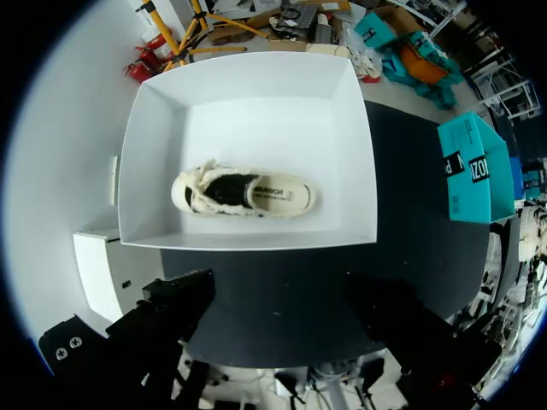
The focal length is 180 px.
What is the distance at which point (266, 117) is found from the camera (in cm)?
34.1

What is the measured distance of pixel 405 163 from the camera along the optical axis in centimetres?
34.8

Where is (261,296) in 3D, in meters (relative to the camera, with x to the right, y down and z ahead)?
(-0.037, 0.180, 0.345)

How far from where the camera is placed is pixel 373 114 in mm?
345

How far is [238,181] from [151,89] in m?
0.278

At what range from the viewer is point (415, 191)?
34.9 centimetres

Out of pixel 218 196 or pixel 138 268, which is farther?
pixel 138 268

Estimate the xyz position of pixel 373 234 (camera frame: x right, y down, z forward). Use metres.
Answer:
(0.123, 0.032, 0.213)

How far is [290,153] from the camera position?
0.343 meters

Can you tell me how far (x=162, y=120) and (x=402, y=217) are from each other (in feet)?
1.917

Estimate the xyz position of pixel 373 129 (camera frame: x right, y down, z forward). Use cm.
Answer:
(21.7, -18.6, 34.6)

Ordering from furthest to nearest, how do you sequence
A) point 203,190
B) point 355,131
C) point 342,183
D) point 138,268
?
point 138,268, point 342,183, point 203,190, point 355,131

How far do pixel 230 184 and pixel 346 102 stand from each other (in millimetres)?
246

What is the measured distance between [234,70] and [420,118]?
49.8 centimetres

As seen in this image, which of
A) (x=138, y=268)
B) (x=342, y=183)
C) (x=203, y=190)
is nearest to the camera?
(x=203, y=190)

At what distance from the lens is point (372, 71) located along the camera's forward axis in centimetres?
82.2

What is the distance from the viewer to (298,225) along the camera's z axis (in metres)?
0.344

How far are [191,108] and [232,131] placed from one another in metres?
0.136

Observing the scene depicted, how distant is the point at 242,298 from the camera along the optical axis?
1.130 feet

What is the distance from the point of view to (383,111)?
1.133ft

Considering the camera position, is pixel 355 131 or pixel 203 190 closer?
pixel 355 131

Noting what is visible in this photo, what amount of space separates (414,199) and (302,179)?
0.963 feet

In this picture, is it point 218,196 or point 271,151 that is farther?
point 271,151
